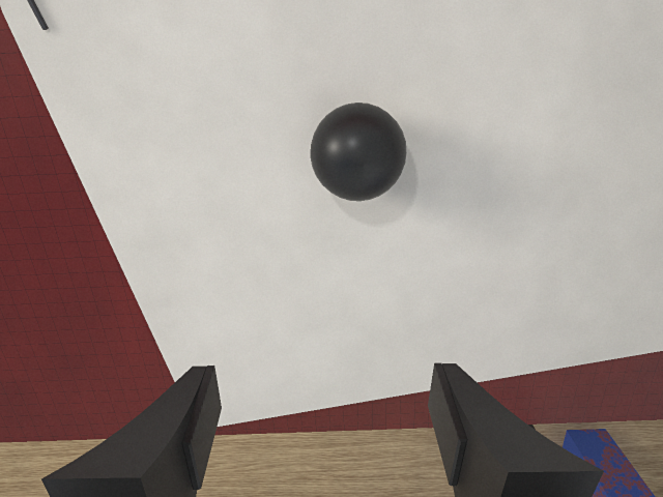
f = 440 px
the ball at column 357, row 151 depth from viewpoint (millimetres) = 231
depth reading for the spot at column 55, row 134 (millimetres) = 282
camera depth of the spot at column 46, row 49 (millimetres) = 261
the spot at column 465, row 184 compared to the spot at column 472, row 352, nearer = spot at column 465, row 184
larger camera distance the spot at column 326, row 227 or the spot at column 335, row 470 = spot at column 335, row 470
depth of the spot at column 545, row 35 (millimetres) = 259
